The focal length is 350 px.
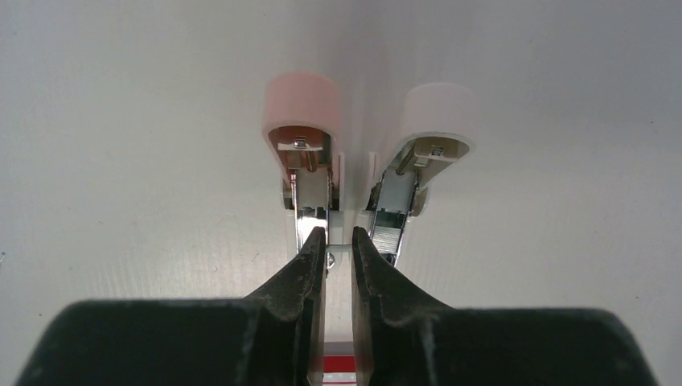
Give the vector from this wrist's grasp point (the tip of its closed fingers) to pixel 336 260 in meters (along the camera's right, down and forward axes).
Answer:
(-0.002, 0.017, 0.030)

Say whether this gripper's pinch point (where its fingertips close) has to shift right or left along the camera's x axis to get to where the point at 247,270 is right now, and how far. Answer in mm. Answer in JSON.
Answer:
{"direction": "left", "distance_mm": 49}

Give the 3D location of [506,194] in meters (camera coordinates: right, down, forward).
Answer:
(0.080, 0.000, 0.171)

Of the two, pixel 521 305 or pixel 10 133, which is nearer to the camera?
pixel 10 133

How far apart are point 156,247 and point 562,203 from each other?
207 mm

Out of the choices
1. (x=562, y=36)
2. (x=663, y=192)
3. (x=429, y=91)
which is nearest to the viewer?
(x=429, y=91)

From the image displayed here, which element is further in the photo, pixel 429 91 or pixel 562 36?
pixel 562 36

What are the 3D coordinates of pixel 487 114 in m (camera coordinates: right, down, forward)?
(0.067, -0.037, 0.160)

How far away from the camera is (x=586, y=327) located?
0.109ft

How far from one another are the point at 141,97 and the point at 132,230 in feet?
0.217

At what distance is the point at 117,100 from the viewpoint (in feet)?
0.506

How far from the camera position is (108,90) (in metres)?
0.153

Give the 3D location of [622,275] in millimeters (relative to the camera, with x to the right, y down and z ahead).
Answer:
(151, 44, 185)

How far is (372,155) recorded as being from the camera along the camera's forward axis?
0.159m

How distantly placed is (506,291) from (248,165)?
0.496ft

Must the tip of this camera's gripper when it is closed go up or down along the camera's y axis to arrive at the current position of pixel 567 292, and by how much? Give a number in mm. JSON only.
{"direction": "down", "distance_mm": 37}

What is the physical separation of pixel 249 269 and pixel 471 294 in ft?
0.393

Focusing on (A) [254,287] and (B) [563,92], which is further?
(A) [254,287]

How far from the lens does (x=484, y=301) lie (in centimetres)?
18.9

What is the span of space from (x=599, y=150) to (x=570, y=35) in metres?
0.056

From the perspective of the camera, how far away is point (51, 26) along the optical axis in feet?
0.476

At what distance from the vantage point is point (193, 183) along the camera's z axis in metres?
0.166

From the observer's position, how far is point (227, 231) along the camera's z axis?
0.570ft

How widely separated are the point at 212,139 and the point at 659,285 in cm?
24.8

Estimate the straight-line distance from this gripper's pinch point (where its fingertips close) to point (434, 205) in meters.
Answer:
0.053

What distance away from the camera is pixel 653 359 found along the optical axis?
20.3cm

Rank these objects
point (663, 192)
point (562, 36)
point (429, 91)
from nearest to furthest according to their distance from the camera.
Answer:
point (429, 91) → point (562, 36) → point (663, 192)
